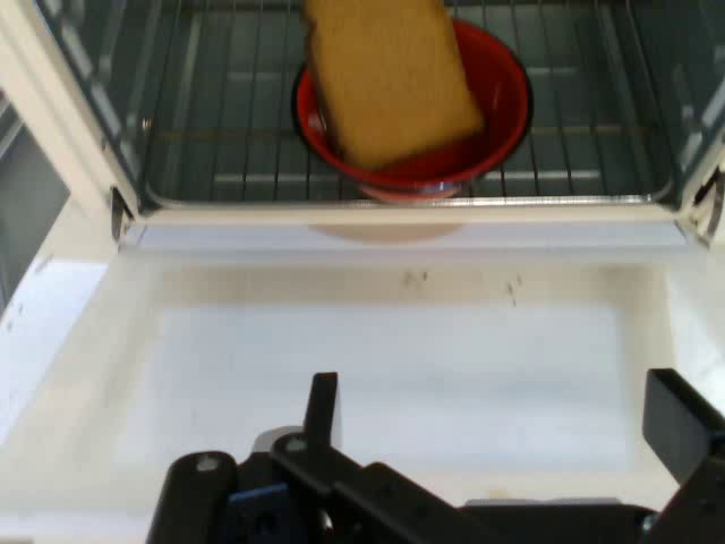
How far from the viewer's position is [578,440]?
0.450m

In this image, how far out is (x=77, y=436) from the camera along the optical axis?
45.6 cm

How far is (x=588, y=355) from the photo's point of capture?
1.563 ft

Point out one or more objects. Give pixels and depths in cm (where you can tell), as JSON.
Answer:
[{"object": "red bowl", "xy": [499, 125]}, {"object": "tan sponge-like slab", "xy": [391, 78], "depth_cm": 45.4}, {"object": "wire rack", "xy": [227, 147]}]

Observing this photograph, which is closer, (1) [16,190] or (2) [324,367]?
(2) [324,367]

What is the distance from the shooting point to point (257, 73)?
0.611 m

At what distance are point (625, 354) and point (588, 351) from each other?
0.082 feet

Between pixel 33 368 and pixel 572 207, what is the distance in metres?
0.387

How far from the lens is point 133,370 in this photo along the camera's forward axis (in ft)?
1.569

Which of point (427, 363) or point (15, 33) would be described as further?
point (427, 363)

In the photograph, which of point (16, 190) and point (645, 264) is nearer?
point (645, 264)

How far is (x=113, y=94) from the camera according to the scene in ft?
1.421

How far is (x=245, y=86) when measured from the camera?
0.600 metres

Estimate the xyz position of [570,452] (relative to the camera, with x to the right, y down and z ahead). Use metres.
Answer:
(0.134, 0.118, 0.447)

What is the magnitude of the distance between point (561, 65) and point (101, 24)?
0.389 metres

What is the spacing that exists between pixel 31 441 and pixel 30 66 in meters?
0.239

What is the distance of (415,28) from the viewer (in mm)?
452

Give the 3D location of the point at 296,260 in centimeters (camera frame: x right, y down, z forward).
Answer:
(-5.0, -0.8, 51.3)
